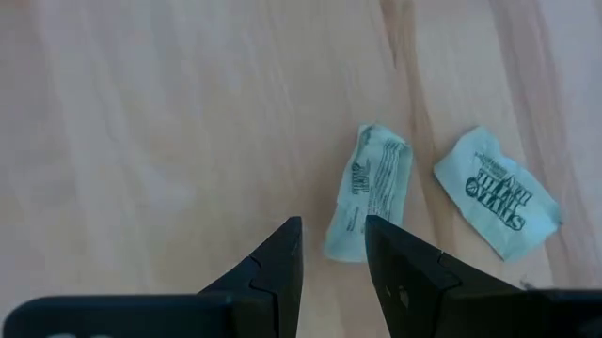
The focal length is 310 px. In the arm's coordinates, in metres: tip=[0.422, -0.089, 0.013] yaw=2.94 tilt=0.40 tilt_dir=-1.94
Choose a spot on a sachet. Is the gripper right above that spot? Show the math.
Sachet: at (370, 188)
Where the gripper would land: (326, 221)
Offset right in the picture: about 0.018 m
Offset up in the picture: about 0.013 m
Picture right, in the arm's axes = (cos(yaw), sin(yaw)) = (cos(2.94), sin(2.94)) = (-0.980, 0.200)
Picture up, in the arm's axes = (-sin(yaw), cos(yaw)) = (-0.200, -0.980)
Move = offset right * picture right + offset up * picture up = 0.018 * (-0.980, 0.200) + 0.013 * (-0.200, -0.980) = (-0.020, -0.009) m
New position = tip + move = (0.422, -0.089) + (-0.020, -0.009) = (0.402, -0.098) m
Distance to move = sqrt((-0.020)^2 + (-0.009)^2) = 0.022 m
Lined up (within 0.02 m)? 0.022 >= 0.02, so no
